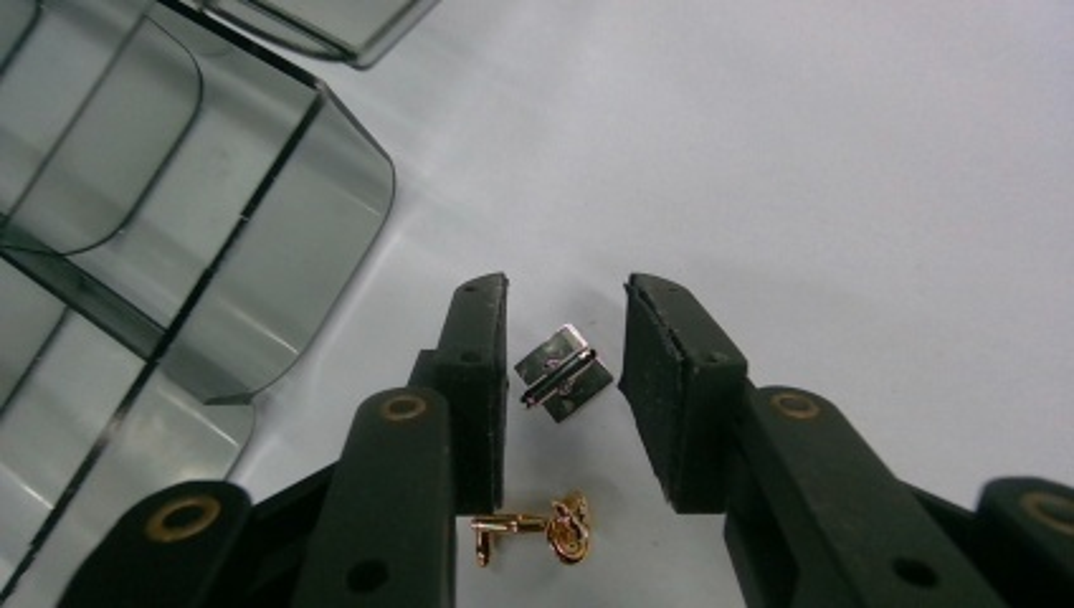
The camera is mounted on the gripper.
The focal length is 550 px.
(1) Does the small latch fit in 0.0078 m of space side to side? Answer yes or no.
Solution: no
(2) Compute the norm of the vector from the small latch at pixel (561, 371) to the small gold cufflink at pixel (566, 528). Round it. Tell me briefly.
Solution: Estimated: 0.03 m.
